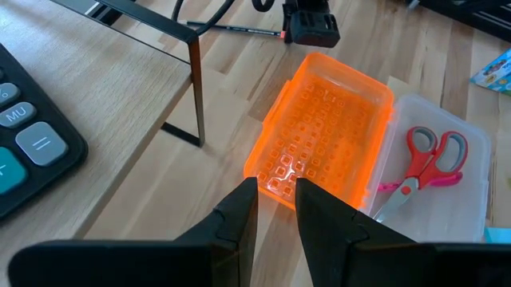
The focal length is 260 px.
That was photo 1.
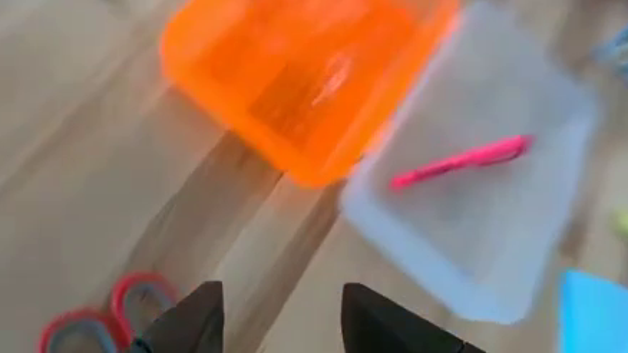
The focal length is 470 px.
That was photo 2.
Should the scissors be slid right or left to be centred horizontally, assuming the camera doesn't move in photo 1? Left
